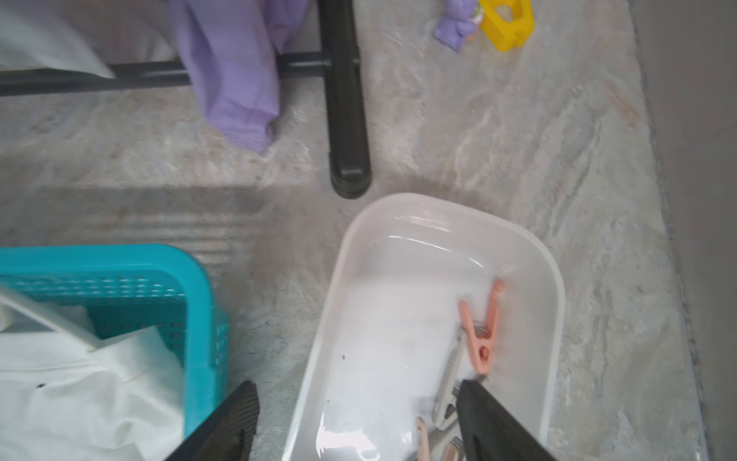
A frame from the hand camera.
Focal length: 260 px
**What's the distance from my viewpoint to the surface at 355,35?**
25 cm.

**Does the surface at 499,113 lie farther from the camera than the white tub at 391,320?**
Yes.

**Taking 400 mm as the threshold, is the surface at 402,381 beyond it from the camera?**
No.

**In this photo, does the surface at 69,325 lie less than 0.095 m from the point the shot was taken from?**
No.

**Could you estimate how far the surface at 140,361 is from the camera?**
17 cm.

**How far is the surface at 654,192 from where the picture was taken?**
27 cm.

